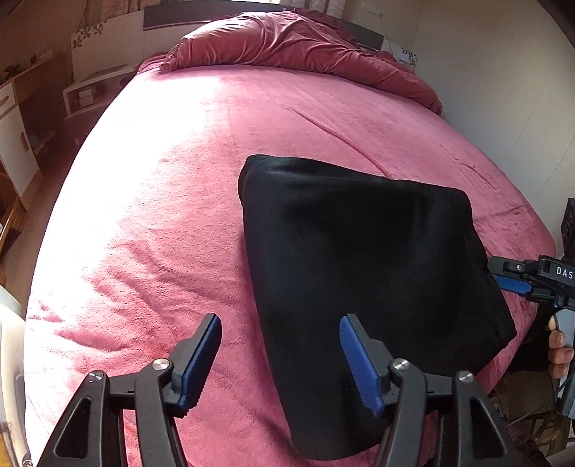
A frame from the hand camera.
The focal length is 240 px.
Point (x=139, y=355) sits 16.7 cm from the camera.
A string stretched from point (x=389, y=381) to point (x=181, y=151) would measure 40.8 cm.
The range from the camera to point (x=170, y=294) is 21.1 cm.
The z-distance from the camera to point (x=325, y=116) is 55.7 cm.
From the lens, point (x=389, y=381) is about 6.4 cm away.
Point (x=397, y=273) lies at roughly 19.0 cm from the camera.
